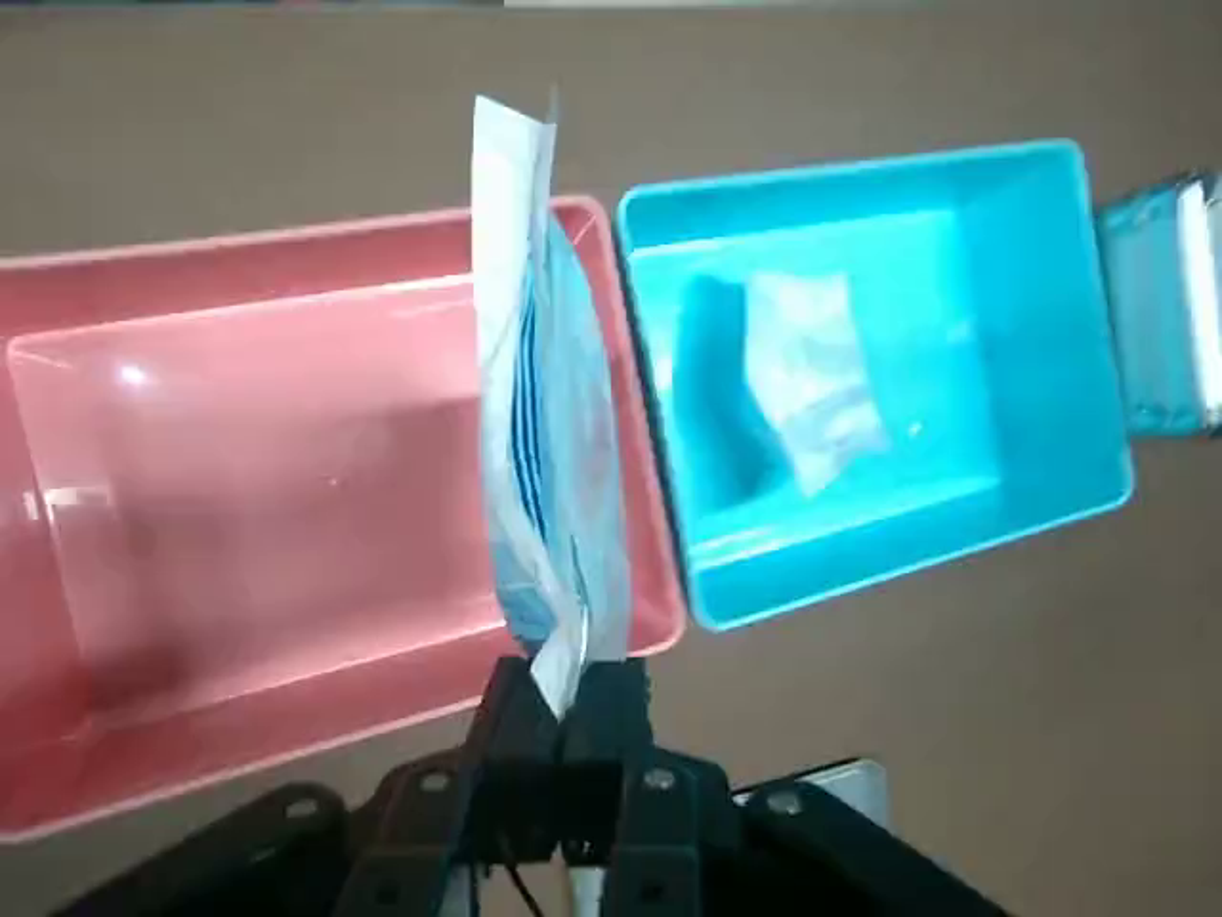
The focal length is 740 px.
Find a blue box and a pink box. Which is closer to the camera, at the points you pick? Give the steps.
Blue box: pixel (879, 554), depth ≈ 47.0 cm
Pink box: pixel (251, 251), depth ≈ 33.6 cm
Compare the depths: 33.6 < 47.0
Answer: pink box
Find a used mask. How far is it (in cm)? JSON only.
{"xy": [802, 373], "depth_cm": 49.2}
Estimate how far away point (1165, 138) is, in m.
0.624
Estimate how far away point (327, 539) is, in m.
0.431
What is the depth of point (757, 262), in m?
0.512
